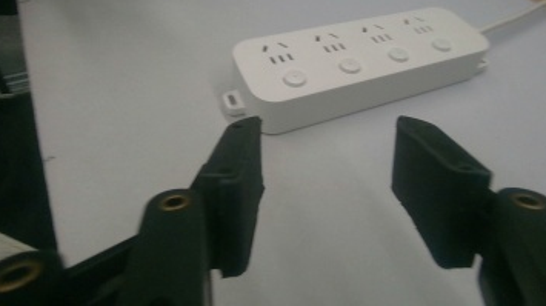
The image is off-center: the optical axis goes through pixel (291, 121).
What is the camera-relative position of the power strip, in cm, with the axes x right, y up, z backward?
(1.9, 3.2, -22.4)
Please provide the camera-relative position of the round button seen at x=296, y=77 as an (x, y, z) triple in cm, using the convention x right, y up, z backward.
(0.3, 2.8, -21.6)
